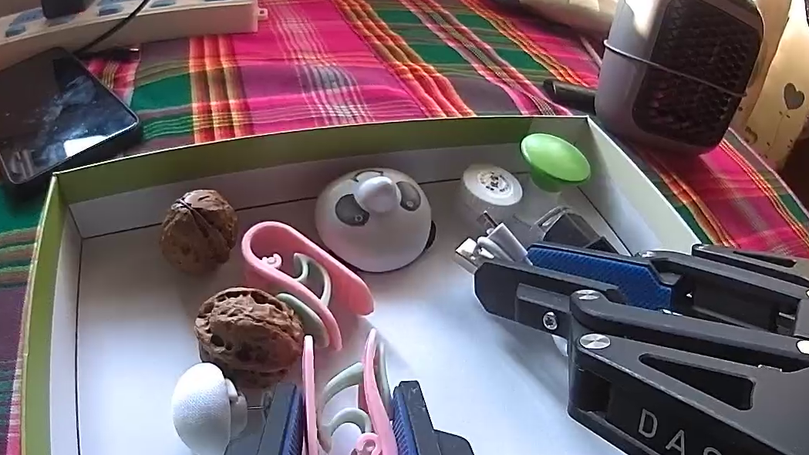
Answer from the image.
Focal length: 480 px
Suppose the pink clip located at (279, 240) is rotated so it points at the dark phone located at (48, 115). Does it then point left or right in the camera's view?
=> left
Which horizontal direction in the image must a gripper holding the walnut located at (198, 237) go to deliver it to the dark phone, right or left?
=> left
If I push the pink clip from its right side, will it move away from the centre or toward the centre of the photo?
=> away from the centre
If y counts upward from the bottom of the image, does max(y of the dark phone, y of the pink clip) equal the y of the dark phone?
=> yes
